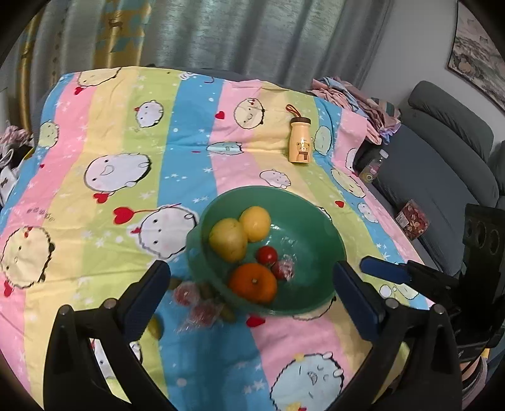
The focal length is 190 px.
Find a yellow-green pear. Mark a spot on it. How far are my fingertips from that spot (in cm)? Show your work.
Where the fingertips would meet: pixel (253, 257), depth ≈ 13.1 cm
Yellow-green pear: pixel (228, 239), depth ≈ 25.8 cm
Forward = object depth - fingertip depth = 25.8 - 13.1 = 12.7 cm
Right of the fingertips ≈ -3.4 cm
Down from the fingertips ≈ 1.0 cm
Total distance = √(forward² + right² + down²) = √(12.7² + (-3.4)² + 1.0²) = 13.2 cm
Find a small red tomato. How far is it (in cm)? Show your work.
Location: (267, 255)
Edges: (257, 251), (277, 260)
Span in pixels = √((277 - 257)² + (260 - 251)²) = 22 px
Physical span ≈ 3.3 cm
Depth = focal length · physical span / span in pixels = 190 · 3.3 / 22 = 28.5 cm
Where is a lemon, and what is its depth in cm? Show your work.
Location: (255, 223)
Edges: (249, 207), (263, 239)
Span in pixels = √((263 - 249)² + (239 - 207)²) = 35 px
Physical span ≈ 5.6 cm
Depth = focal length · physical span / span in pixels = 190 · 5.6 / 35 = 30.4 cm
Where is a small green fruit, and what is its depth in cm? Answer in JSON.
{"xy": [155, 327], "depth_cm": 17.3}
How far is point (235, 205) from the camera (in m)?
0.300
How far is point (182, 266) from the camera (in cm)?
25.4
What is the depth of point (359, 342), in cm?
21.5
